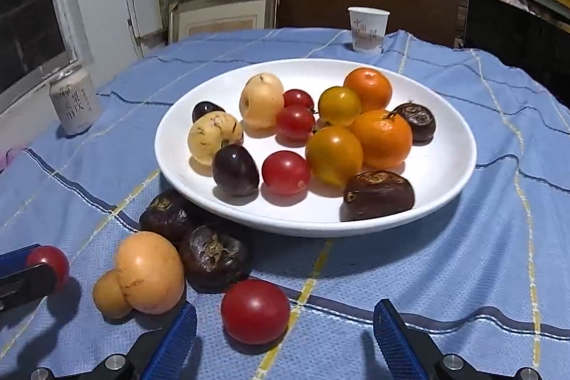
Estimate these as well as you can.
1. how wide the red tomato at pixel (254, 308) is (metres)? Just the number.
0.031
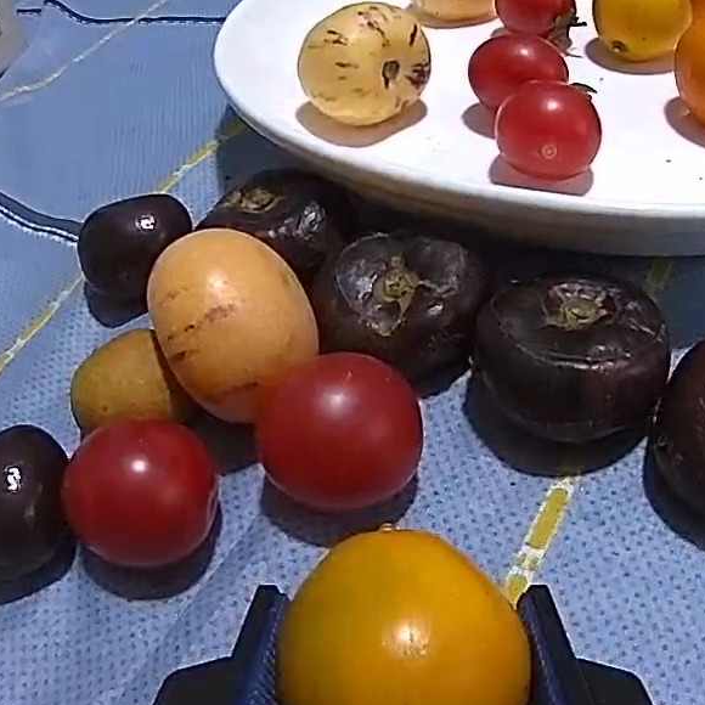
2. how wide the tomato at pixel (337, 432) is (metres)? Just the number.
0.031
